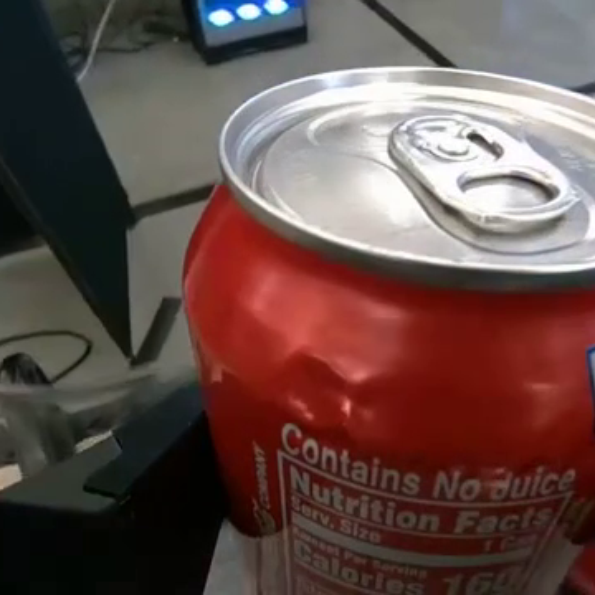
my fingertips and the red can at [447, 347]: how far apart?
approx. 5.3 cm
